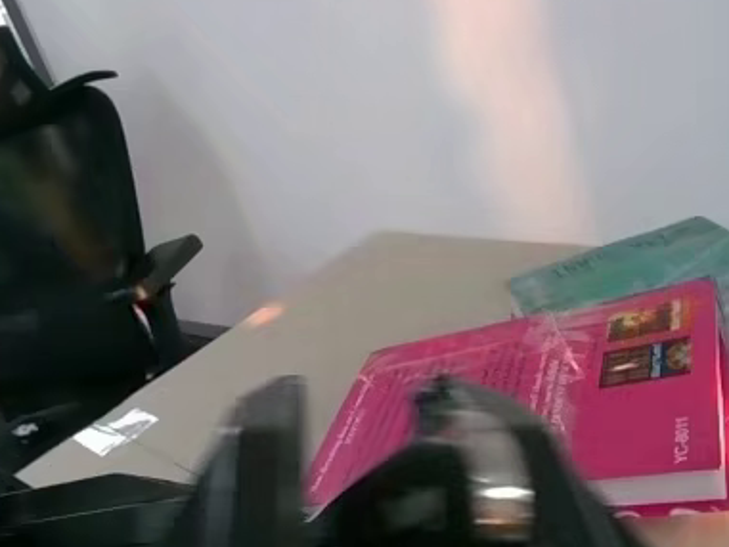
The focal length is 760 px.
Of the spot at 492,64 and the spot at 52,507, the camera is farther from the spot at 492,64.
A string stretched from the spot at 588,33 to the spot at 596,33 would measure 0.8 cm.
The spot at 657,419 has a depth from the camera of 37.4 cm.
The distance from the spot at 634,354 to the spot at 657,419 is 5.8 cm.
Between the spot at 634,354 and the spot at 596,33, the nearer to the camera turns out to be the spot at 634,354.
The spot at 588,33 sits 85.0 cm from the camera.
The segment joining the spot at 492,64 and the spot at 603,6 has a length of 14.1 cm.
